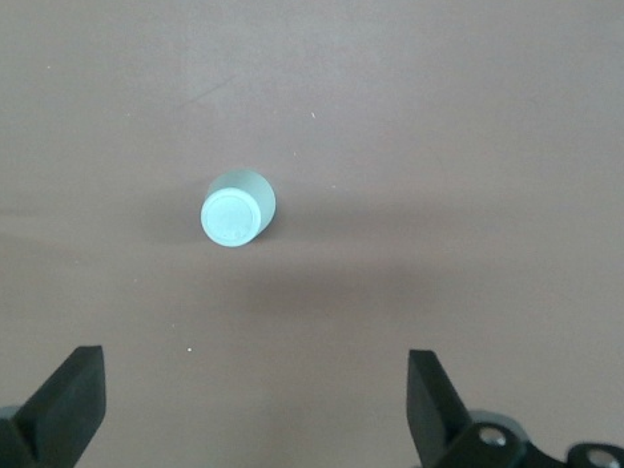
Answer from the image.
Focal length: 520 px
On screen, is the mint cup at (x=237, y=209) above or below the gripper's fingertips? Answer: above
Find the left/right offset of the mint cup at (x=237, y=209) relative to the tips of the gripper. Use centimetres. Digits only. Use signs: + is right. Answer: -4.0
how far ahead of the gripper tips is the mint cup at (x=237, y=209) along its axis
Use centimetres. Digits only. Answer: 31.4
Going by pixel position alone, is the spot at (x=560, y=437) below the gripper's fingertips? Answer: yes
